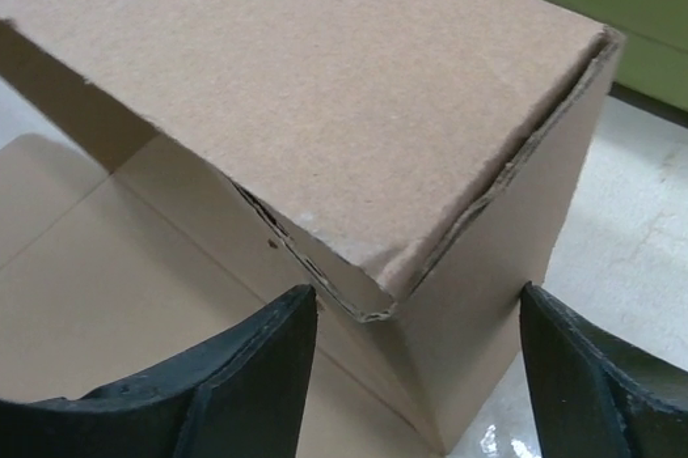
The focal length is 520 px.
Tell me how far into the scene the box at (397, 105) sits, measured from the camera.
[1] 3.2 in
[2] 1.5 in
1
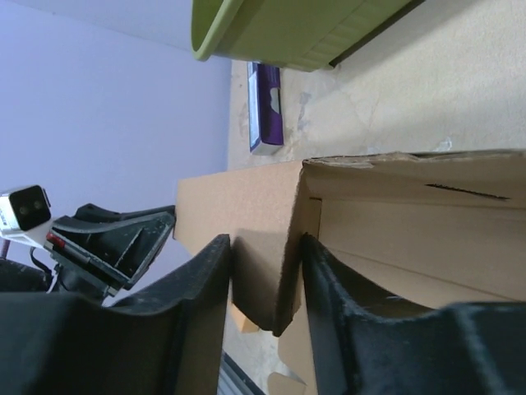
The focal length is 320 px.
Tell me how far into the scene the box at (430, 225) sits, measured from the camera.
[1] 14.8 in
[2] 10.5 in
2
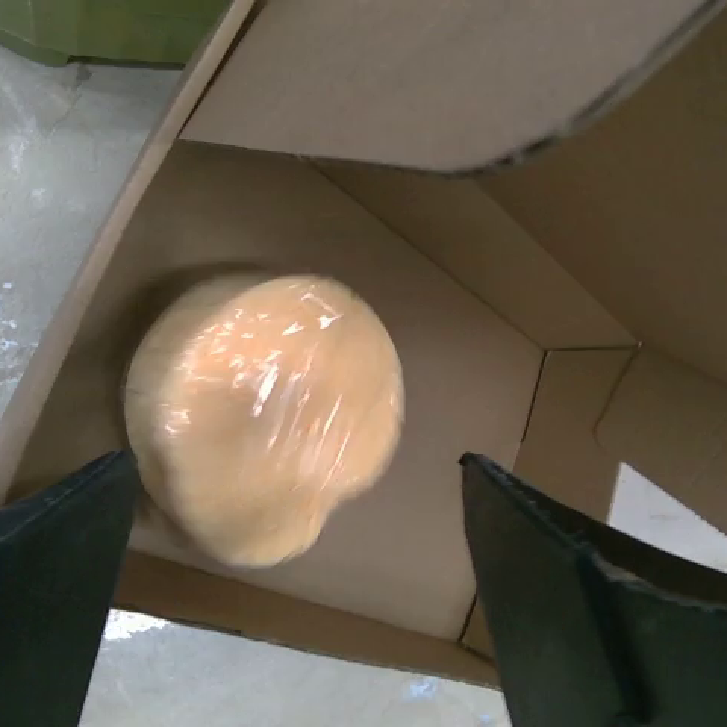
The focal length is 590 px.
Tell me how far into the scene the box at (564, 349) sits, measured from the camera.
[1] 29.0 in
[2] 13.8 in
2
